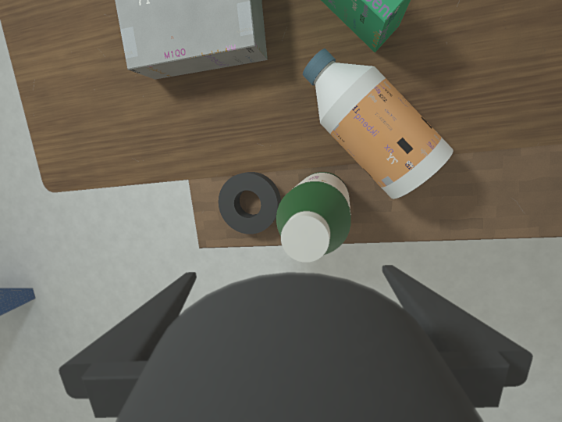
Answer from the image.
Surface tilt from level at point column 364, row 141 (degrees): 31 degrees
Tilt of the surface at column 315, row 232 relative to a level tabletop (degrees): 0 degrees
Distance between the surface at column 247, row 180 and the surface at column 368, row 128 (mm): 141 millimeters
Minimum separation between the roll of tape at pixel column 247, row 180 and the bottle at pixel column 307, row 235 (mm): 19 millimeters
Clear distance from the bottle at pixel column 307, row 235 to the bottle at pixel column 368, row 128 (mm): 24 millimeters
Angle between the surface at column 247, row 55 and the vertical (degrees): 0 degrees
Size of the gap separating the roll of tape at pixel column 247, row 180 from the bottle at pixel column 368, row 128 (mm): 84 millimeters
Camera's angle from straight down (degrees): 17 degrees
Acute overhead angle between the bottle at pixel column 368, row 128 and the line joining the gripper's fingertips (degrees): 48 degrees
